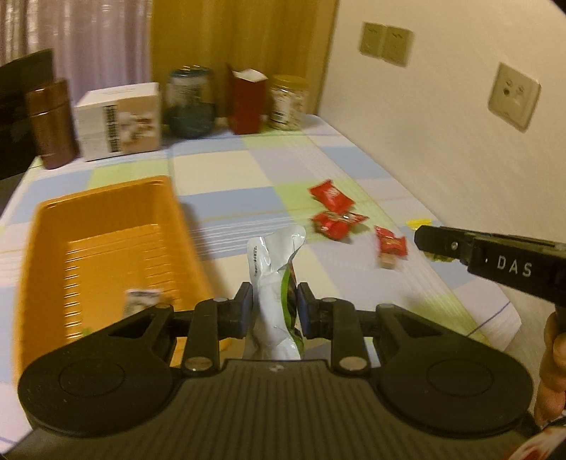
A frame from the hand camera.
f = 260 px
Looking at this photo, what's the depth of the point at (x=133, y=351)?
That's 6.0 cm.

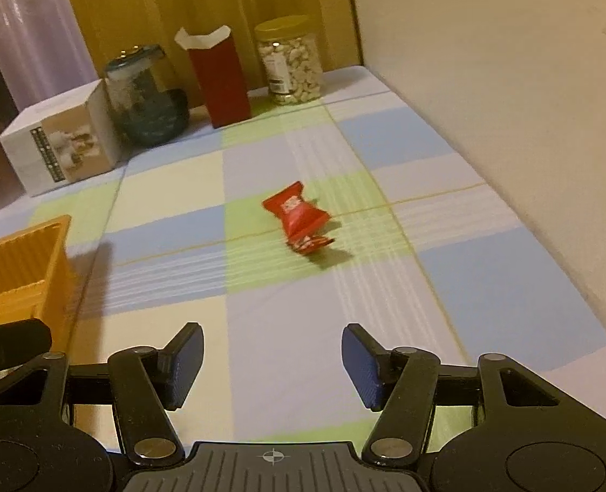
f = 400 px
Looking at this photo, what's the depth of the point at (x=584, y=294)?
That's 27.9 cm.

